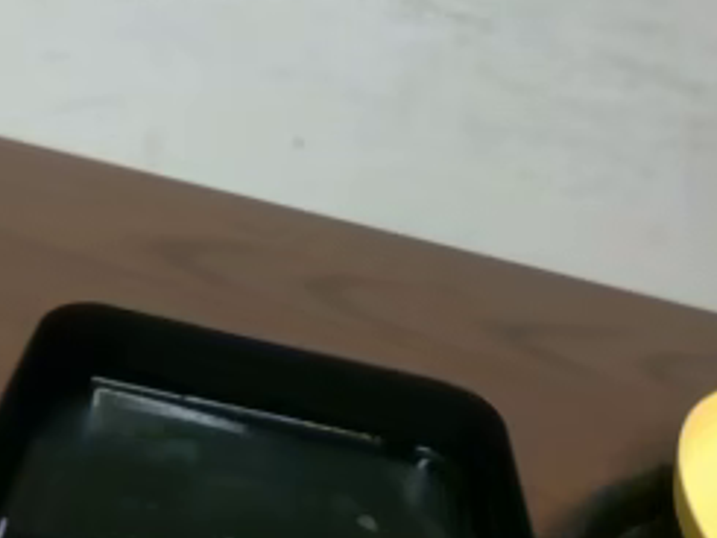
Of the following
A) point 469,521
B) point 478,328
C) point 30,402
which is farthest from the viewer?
point 478,328

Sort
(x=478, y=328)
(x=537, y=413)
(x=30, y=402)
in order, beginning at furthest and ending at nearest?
(x=478, y=328)
(x=537, y=413)
(x=30, y=402)

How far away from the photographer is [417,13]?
1.827 feet

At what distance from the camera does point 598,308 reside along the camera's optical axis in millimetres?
604

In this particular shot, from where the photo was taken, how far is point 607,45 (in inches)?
22.53

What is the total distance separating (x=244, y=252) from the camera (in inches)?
21.16

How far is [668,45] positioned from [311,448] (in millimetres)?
340

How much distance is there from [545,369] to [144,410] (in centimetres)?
23.2

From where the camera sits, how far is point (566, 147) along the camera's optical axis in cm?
59.9

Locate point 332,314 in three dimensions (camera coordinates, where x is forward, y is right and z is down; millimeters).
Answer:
(504, -14, 25)

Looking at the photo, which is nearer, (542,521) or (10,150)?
(542,521)

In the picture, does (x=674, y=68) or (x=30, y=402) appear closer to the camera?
(x=30, y=402)

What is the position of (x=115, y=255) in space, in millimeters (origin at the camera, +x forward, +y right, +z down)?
(494, -127, -6)

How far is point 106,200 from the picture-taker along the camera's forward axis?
0.545 m

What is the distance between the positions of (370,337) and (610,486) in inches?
5.52

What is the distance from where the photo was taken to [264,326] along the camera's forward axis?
18.62 inches

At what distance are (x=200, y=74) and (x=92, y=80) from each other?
0.064m

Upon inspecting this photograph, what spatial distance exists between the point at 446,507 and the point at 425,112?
10.99 inches

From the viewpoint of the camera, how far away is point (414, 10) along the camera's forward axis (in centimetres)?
55.6

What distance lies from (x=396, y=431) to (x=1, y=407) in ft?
0.533

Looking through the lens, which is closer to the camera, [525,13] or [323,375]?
[323,375]

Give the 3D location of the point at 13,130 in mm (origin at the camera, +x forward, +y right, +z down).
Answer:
(575, -209, -83)

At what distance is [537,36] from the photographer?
567mm
